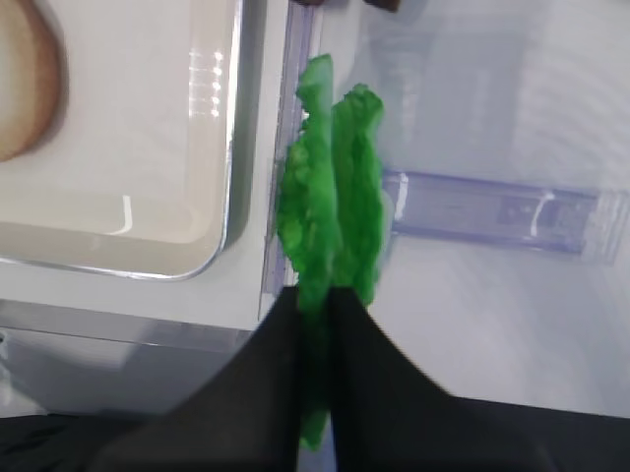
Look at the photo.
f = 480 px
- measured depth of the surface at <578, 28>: 8.8 inches
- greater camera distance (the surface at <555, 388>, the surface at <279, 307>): the surface at <555, 388>
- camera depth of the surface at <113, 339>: 20.7 inches
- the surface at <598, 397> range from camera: 11.3 inches
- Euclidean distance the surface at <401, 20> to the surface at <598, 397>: 9.6 inches
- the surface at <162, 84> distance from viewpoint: 9.2 inches
